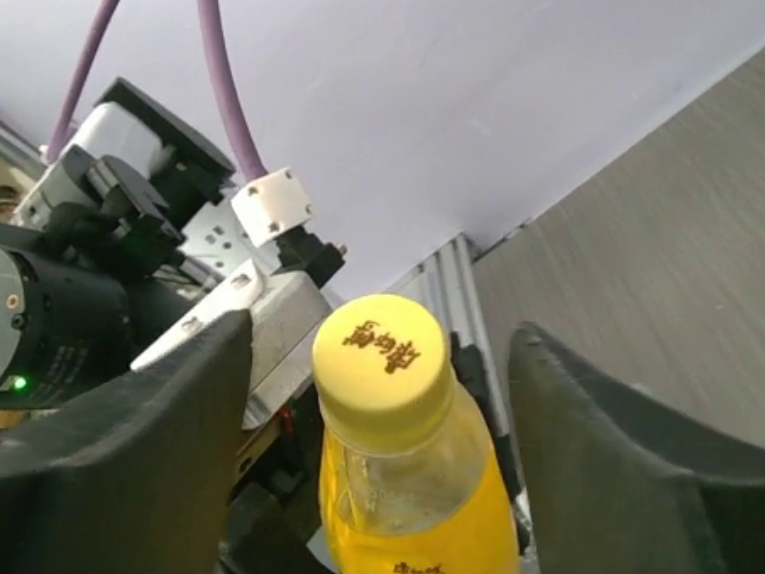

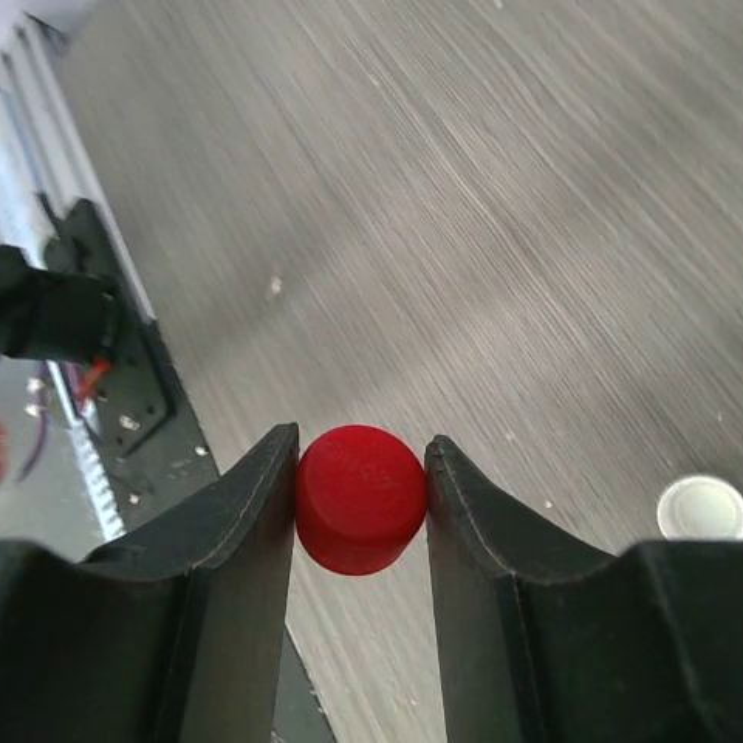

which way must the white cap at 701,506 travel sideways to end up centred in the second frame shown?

left

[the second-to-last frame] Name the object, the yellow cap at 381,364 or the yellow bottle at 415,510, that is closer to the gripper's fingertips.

the yellow cap

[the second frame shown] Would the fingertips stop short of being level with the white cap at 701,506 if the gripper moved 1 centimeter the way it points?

yes

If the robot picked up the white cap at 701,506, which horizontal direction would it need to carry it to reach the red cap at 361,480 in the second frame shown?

left

